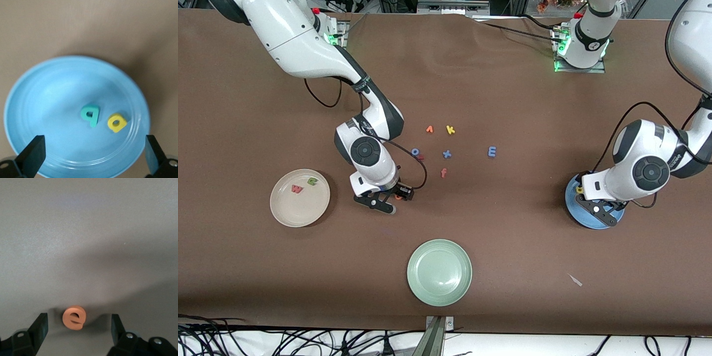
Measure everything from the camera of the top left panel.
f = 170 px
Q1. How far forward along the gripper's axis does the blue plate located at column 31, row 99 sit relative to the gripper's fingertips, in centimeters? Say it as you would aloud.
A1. Eight centimetres

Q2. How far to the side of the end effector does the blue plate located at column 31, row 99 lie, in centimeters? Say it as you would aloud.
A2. Left: ten centimetres

